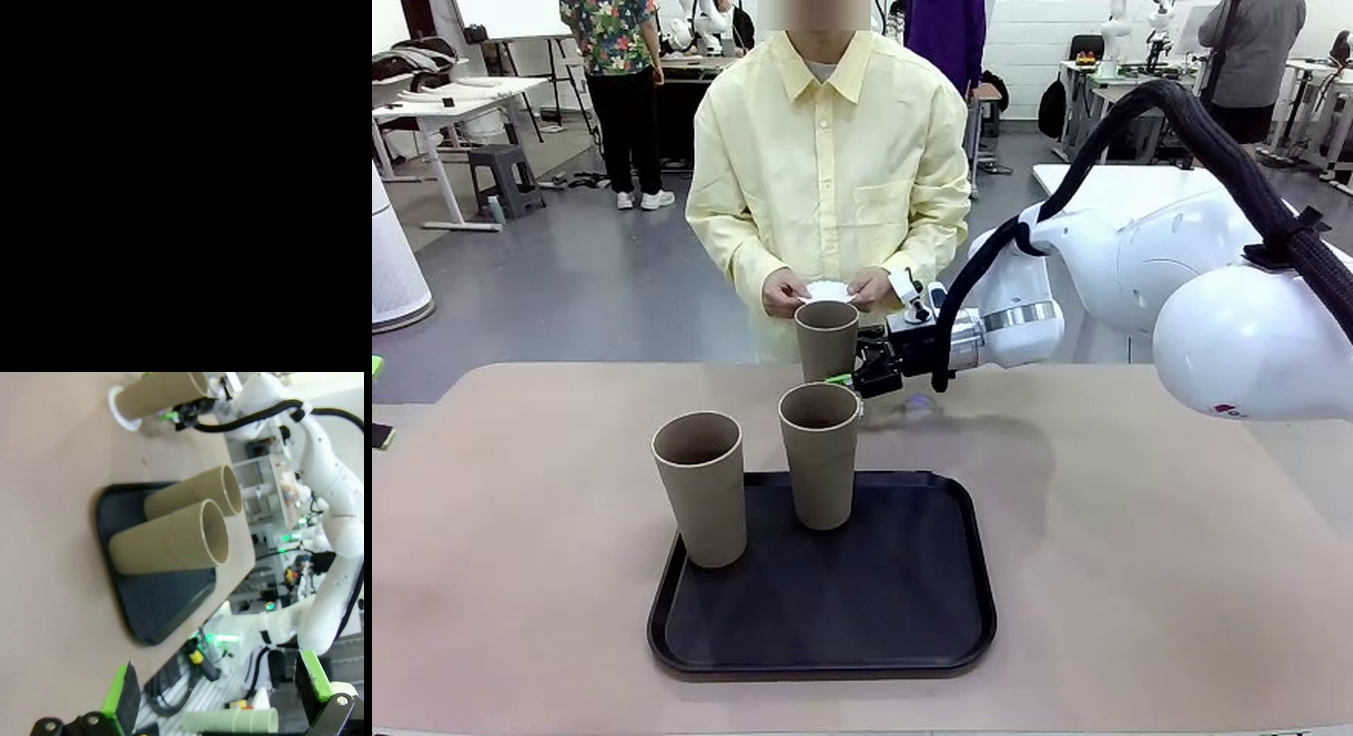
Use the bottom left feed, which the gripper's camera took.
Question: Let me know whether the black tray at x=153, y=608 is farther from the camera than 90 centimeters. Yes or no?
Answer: No

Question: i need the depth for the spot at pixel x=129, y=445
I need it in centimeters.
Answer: 51.1 centimeters

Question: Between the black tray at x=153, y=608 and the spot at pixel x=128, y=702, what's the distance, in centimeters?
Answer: 38.5 centimeters

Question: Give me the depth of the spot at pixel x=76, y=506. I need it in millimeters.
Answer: 387 millimeters

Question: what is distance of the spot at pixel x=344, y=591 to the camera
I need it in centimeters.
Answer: 70.3 centimeters

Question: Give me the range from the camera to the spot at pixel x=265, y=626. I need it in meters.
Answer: 0.905 meters

